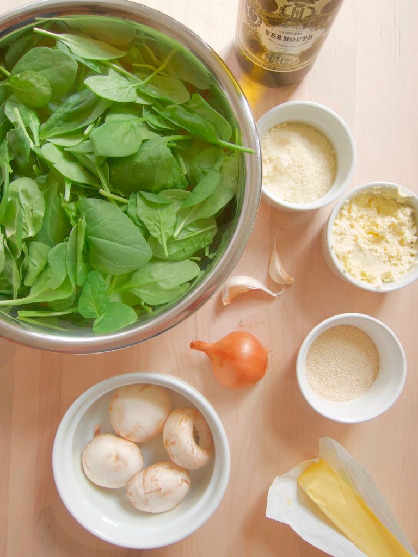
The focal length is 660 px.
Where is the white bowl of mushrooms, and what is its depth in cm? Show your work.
Pixel: (141, 460)
Endpoints: (52, 460), (229, 459)
Apparent size = sqrt((229 - 52)^2 + (460 - 459)^2) = 177 px
Actual size: about 14.0 cm
Distance = focal length * actual size / apparent size = 660 * 14.0 / 177 = 52.2 cm
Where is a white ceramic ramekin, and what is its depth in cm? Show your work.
Pixel: (116, 501)
Endpoints: (59, 427), (213, 511)
Apparent size = sqrt((213 - 59)^2 + (511 - 427)^2) = 175 px
Actual size: about 13.7 cm
Distance = focal length * actual size / apparent size = 660 * 13.7 / 175 = 51.7 cm
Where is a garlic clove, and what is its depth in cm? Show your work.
Pixel: (242, 287)
Endpoints: (222, 289), (283, 288)
Apparent size = sqrt((283 - 222)^2 + (289 - 288)^2) = 61 px
Actual size: about 4.9 cm
Distance = focal length * actual size / apparent size = 660 * 4.9 / 61 = 53.0 cm
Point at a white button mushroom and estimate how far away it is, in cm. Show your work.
Pixel: (186, 438)
Endpoints: (179, 408), (196, 468)
Apparent size = sqrt((196 - 179)^2 + (468 - 408)^2) = 62 px
Actual size: about 4.9 cm
Distance = focal length * actual size / apparent size = 660 * 4.9 / 62 = 52.2 cm
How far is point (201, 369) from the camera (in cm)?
54.0
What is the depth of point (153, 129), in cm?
46.9
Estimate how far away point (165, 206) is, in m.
0.465
